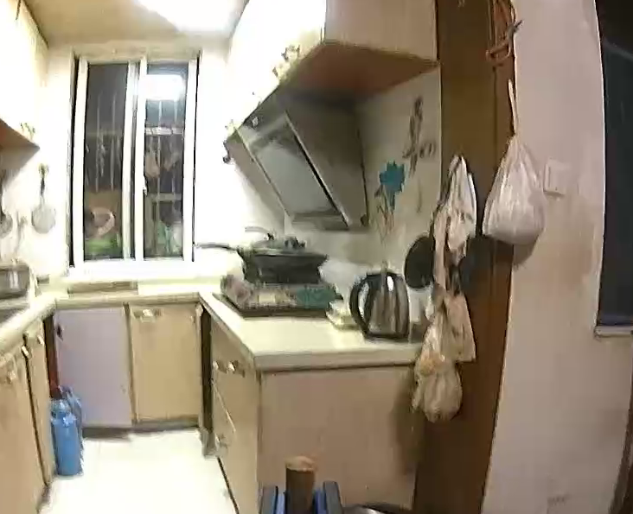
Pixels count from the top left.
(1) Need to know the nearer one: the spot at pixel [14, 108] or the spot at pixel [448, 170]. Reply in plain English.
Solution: The spot at pixel [448, 170], I think.
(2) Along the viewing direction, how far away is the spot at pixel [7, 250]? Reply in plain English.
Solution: 280 cm or so.
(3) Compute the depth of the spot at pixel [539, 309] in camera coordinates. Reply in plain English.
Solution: It's roughly 131 cm from the lens.
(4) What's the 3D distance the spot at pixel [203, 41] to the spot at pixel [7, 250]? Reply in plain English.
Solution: Looks like 176 cm.
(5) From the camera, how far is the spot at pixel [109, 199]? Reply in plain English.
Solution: 316 cm from the camera.
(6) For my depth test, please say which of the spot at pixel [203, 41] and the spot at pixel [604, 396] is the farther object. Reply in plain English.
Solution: I'd go with the spot at pixel [203, 41].
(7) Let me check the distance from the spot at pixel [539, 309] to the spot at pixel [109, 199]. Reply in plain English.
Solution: The distance is about 269 cm.
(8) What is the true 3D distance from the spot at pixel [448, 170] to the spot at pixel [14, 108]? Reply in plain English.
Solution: 199 cm
